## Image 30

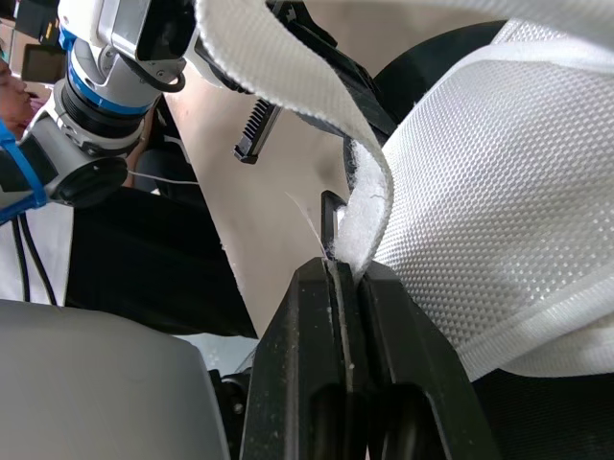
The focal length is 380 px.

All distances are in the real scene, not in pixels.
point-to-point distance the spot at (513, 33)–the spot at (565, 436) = 11.5cm.
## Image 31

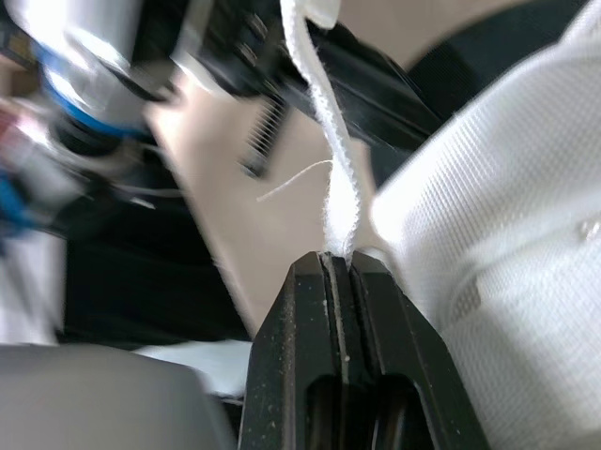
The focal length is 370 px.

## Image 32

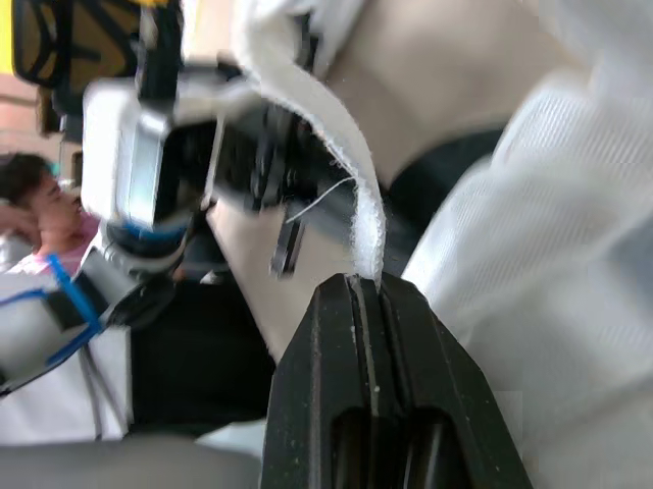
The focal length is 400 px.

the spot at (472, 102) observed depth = 17.1cm.
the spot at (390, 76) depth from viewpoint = 21.5cm.
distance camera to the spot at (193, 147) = 15.0cm.
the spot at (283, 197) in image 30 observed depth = 23.8cm.
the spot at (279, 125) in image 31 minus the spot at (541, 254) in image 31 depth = 11.2cm.
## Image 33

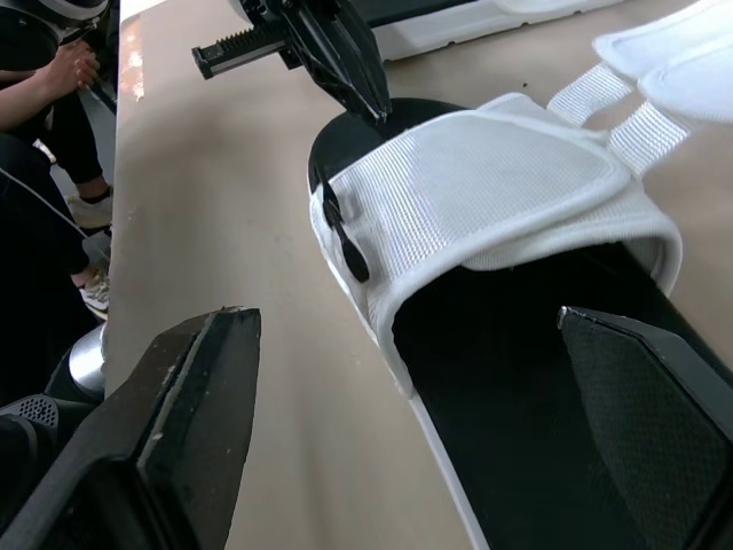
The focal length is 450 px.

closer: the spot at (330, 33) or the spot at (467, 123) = The spot at (467, 123).
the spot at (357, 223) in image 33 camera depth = 14.5cm.
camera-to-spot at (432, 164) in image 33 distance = 15.1cm.
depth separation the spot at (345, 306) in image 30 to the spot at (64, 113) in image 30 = 19.5cm.
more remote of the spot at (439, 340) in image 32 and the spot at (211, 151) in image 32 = The spot at (211, 151) in image 32.
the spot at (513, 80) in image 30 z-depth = 9.8cm.
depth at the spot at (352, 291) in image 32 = 7.6cm.
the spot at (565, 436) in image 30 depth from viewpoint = 9.9cm.
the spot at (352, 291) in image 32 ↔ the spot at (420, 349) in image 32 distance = 1.8cm.
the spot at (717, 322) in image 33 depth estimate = 15.4cm.
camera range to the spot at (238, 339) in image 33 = 8.4cm.
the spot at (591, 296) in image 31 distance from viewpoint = 6.2cm.
